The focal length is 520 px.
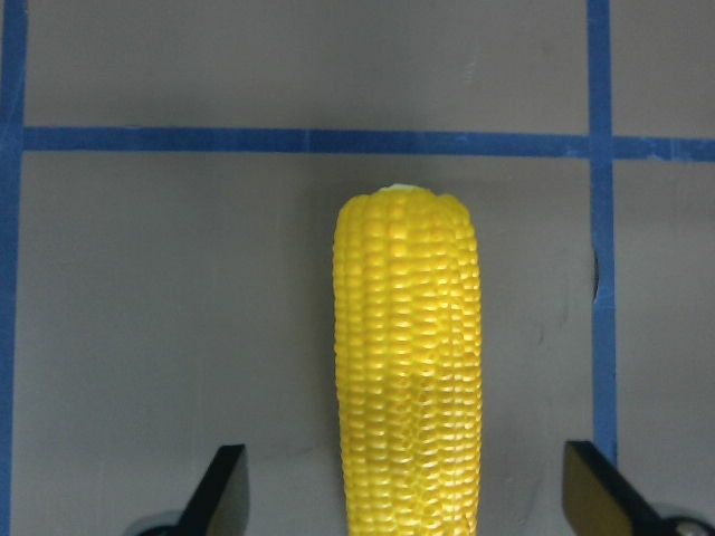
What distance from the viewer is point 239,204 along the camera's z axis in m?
0.20

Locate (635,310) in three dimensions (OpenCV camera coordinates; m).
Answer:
(0.111, 0.018, 0.211)

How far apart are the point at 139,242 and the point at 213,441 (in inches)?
3.26

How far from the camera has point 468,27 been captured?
212 millimetres

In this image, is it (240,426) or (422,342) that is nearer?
(422,342)

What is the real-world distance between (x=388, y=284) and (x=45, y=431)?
0.479 ft

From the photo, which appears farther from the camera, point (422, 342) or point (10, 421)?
point (10, 421)

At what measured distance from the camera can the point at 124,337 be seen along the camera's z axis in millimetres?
200

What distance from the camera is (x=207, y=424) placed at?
0.658 ft

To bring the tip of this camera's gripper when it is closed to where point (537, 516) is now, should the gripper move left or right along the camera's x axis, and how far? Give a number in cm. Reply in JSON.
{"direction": "right", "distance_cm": 5.8}

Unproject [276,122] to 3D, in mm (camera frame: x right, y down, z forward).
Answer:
(-34, -58, 206)

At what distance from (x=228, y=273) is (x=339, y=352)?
0.06 metres

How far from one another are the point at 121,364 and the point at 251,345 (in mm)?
51

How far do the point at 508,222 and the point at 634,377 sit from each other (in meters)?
0.08

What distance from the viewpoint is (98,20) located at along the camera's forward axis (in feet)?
0.67

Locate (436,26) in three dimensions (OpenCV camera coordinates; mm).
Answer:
(30, -99, 211)

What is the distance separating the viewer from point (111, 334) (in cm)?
20.0

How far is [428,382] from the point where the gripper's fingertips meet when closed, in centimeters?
2.4

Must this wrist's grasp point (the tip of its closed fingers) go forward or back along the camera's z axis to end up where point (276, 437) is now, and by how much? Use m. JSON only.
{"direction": "forward", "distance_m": 0.041}

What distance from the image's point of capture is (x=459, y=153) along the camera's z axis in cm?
20.9

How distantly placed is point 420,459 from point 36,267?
0.16 meters

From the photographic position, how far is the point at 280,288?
0.669 feet

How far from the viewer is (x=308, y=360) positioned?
20.3 cm

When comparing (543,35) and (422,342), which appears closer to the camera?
(422,342)

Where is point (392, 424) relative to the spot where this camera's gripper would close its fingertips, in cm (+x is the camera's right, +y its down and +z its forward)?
(-0.2, -0.9, 0.2)
